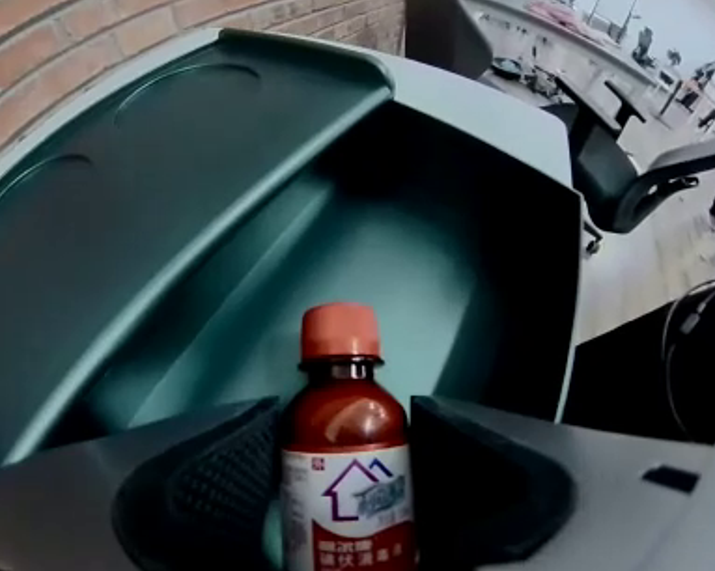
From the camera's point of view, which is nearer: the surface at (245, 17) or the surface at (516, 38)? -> the surface at (245, 17)
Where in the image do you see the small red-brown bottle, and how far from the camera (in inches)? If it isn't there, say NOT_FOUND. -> (348, 484), 3.0 inches
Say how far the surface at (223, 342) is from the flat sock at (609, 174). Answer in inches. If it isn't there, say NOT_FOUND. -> NOT_FOUND
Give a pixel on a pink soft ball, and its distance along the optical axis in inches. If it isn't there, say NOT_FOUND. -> NOT_FOUND
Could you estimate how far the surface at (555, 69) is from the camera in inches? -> 79.7 inches
